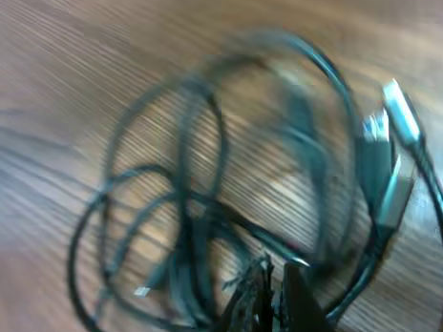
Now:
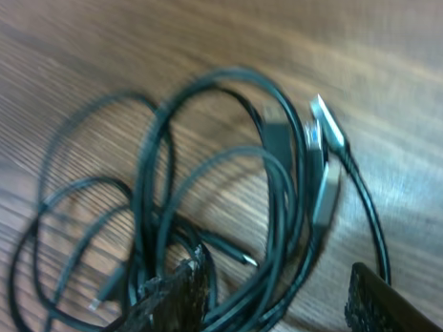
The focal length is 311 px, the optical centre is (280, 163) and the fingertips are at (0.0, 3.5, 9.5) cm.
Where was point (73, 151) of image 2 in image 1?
[128, 138]
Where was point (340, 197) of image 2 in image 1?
[410, 198]
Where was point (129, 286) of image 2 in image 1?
[170, 277]
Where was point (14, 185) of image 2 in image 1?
[72, 168]
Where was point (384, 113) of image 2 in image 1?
out of view
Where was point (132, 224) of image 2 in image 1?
[174, 213]
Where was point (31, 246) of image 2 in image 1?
[89, 231]
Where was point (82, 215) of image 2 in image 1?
[132, 200]
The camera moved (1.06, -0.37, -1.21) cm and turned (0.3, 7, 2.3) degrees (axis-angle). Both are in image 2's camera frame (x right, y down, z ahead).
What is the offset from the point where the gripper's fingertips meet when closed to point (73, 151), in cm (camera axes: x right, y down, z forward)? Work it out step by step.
In image 1: (128, 138)
Lens distortion: small
Without the rotation = (128, 138) rotated by (-0.3, -7, -2.3) degrees = (77, 145)
Parallax in y = 145 − 151 = -6 px, too small to triangulate
Estimated depth ≈ 21.3 cm
Right of the camera = (x − centre x) × depth / focal length = (73 − 280) × 21.3 / 311 = -14.2 cm
Down from the camera = (y − centre y) × depth / focal length = (151 − 163) × 21.3 / 311 = -0.8 cm
Offset = (right, down, depth) − fingertips = (-14.2, -0.8, 21.3) − (0.0, 3.5, 9.5) = (-14.2, -4.3, 11.8) cm
Would closing now pinch that exact spot? no
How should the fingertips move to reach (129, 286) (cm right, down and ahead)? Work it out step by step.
In image 1: (170, 277)
Lens distortion: small
Without the rotation = (170, 277) rotated by (-0.3, -7, -2.3) degrees = (130, 290)
Parallax in y = 290 − 286 = 4 px, too small to triangulate
Estimated depth ≈ 17.0 cm
Right of the camera = (x − centre x) × depth / focal length = (129 − 280) × 17.0 / 311 = -8.3 cm
Down from the camera = (y − centre y) × depth / focal length = (286 − 163) × 17.0 / 311 = 6.7 cm
Offset = (right, down, depth) − fingertips = (-8.3, 6.7, 17.0) − (0.0, 3.5, 9.5) = (-8.3, 3.2, 7.5) cm
Would closing now pinch that exact spot? no
